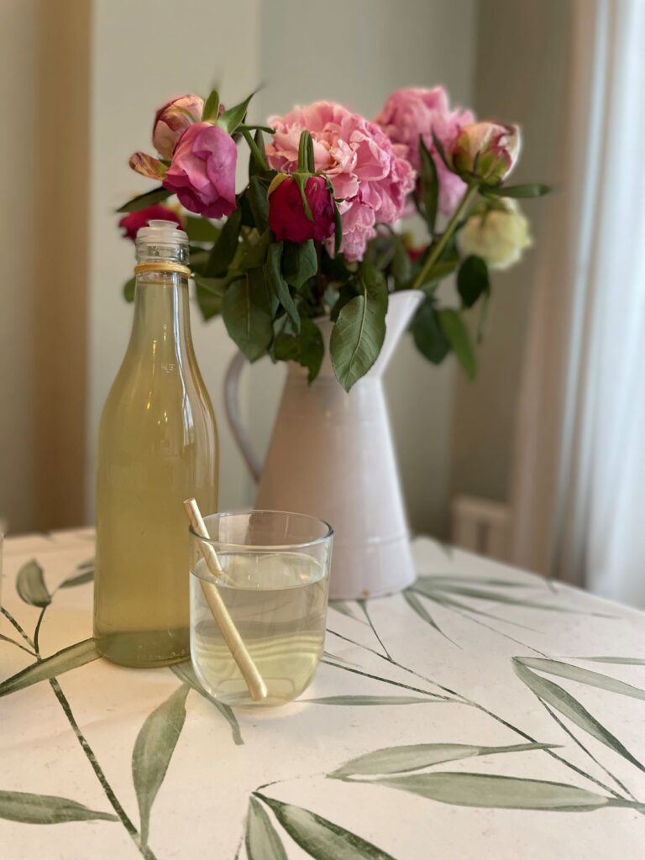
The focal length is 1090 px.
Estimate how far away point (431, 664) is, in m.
0.737
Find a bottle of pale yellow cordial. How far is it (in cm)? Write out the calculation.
Location: (152, 465)
Endpoints: (138, 665), (166, 221)
Apparent span = sqrt((166 - 138)^2 + (665 - 221)^2) = 445 px
Physical span: about 28.7 cm
Distance from the camera = focal length * physical span / apparent span = 1090 * 28.7 / 445 = 70.3 cm
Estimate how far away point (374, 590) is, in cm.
85.6
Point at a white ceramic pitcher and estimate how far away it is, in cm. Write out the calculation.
Location: (338, 463)
Endpoints: (320, 321), (361, 597)
Apparent span = sqrt((361 - 320)^2 + (597 - 321)^2) = 279 px
Physical span: about 21.5 cm
Distance from the camera = focal length * physical span / apparent span = 1090 * 21.5 / 279 = 84.0 cm
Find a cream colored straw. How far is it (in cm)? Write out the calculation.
Location: (222, 609)
Endpoints: (187, 499), (256, 700)
Apparent span = sqrt((256 - 187)^2 + (700 - 499)^2) = 213 px
Physical span: about 12.5 cm
Distance from the camera = focal length * physical span / apparent span = 1090 * 12.5 / 213 = 64.0 cm
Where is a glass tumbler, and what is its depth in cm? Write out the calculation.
Location: (260, 602)
Endpoints: (249, 704), (270, 511)
Apparent span = sqrt((270 - 249)^2 + (704 - 511)^2) = 194 px
Physical span: about 11.6 cm
Distance from the camera = focal length * physical span / apparent span = 1090 * 11.6 / 194 = 65.2 cm
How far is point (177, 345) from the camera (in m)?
0.709
